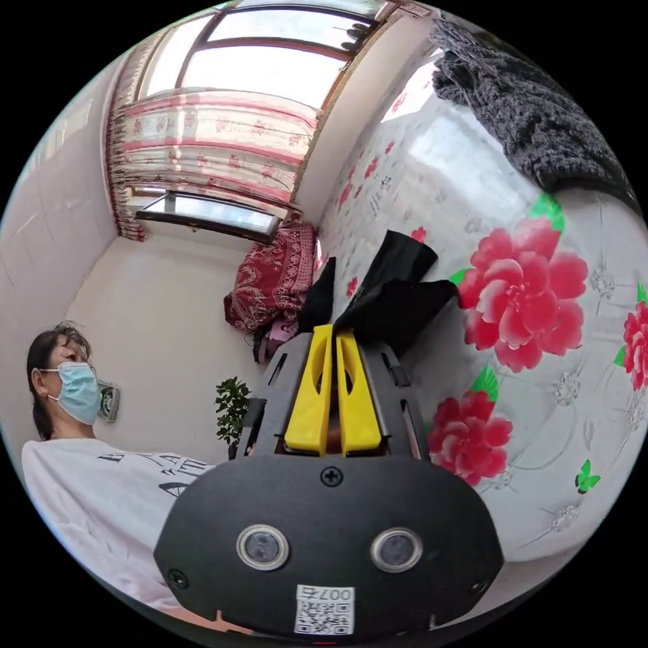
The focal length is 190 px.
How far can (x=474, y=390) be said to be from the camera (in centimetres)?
19.0

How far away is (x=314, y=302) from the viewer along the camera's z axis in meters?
0.790

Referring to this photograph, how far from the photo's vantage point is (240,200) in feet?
4.522

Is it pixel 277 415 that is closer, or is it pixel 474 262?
pixel 277 415

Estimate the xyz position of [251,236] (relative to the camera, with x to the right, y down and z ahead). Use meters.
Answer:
(-0.621, -0.778, 1.396)

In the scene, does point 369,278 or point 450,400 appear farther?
point 369,278

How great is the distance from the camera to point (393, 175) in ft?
1.703

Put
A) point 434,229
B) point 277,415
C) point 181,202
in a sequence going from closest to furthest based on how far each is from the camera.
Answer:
1. point 277,415
2. point 434,229
3. point 181,202

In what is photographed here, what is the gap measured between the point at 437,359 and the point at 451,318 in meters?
0.067

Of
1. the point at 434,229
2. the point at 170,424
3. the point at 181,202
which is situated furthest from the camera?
the point at 181,202

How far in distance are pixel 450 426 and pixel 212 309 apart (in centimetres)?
178.5

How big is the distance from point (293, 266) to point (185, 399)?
51.91 inches

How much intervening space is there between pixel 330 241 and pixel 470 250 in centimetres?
102.4

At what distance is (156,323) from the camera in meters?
1.240

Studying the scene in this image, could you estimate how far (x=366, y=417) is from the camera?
6.6cm

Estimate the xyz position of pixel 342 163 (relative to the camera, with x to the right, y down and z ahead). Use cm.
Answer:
(13.7, -135.2, 118.2)

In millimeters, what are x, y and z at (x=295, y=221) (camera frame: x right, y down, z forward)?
(-280, -1023, 1595)

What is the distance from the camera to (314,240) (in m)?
1.581

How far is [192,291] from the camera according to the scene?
4.911ft

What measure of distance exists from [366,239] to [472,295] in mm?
506

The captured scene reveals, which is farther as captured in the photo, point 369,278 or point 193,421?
point 193,421

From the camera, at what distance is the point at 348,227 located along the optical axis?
2.836 feet

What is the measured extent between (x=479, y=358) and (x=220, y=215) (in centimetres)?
201.7
